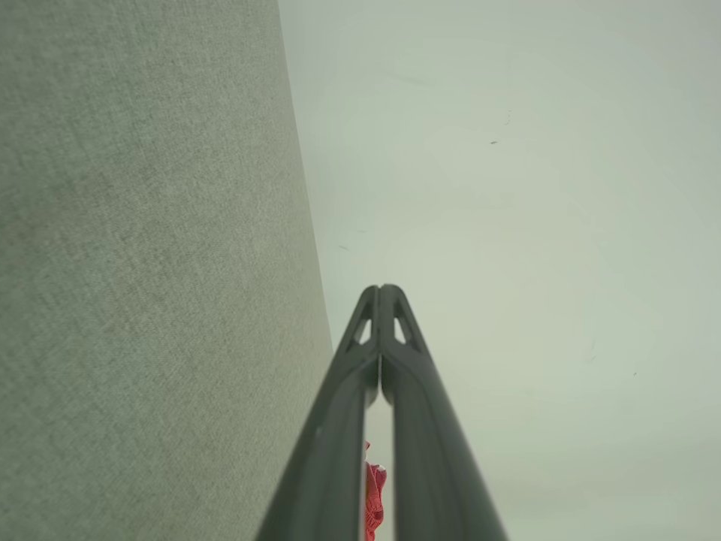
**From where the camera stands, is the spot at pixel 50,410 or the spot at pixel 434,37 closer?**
The spot at pixel 50,410

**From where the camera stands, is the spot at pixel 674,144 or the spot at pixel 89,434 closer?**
The spot at pixel 89,434

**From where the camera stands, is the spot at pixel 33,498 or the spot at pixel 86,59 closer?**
The spot at pixel 33,498

